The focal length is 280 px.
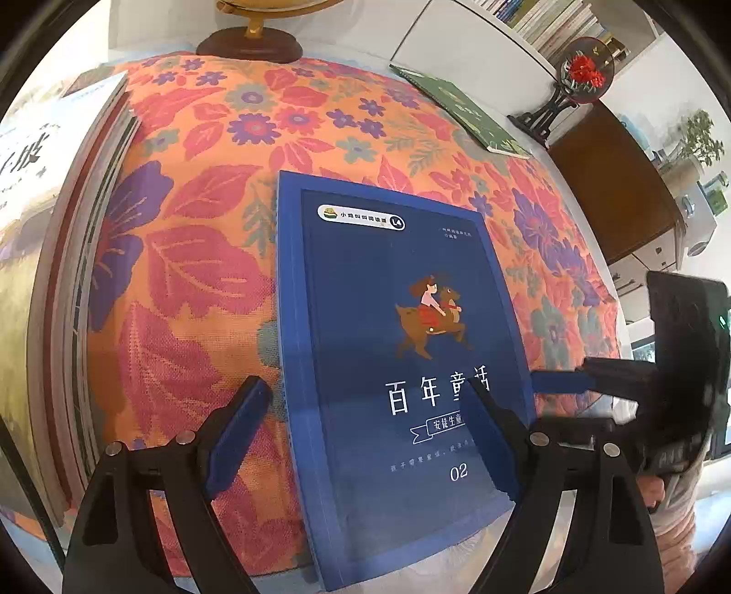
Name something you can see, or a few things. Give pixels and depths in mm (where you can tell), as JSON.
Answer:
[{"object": "black stand", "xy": [561, 97]}, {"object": "green book", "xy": [462, 109], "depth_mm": 332}, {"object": "orange floral cloth", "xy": [192, 238], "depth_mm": 120}, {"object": "dark blue book", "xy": [402, 357], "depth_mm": 140}, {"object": "brown cabinet", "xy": [612, 182]}]

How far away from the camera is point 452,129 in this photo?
0.931 feet

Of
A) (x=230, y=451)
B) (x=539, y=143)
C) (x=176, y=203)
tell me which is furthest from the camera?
(x=539, y=143)

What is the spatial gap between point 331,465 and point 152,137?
22.7 centimetres

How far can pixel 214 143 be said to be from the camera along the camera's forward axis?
144 mm

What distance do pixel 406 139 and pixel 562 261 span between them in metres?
0.233

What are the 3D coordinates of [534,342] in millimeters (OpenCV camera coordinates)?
(143, 31, 200)

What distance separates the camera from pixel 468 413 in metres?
0.099

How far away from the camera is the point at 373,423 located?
0.121m

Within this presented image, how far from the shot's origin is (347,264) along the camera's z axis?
146 millimetres

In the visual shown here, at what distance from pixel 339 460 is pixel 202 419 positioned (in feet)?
0.202

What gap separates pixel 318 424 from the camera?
4.42 inches

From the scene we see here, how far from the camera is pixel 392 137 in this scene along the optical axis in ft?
0.726

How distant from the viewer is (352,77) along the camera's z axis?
9.93 inches

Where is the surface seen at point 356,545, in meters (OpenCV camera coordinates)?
(-0.003, 0.110, 0.093)

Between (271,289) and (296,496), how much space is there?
9.8 cm

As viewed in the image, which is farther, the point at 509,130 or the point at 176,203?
the point at 509,130

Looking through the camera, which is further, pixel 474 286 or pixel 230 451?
pixel 474 286
